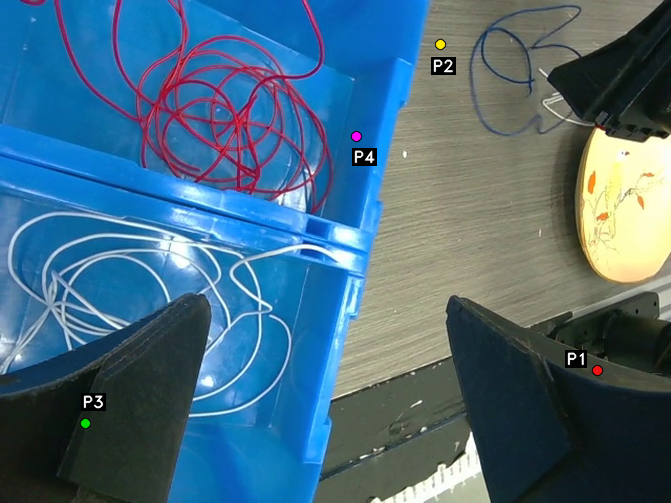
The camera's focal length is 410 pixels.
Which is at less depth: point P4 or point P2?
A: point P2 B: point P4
B
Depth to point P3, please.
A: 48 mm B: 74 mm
B
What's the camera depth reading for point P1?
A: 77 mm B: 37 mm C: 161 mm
A
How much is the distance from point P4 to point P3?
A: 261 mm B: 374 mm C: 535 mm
A
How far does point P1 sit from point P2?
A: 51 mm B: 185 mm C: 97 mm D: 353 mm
D
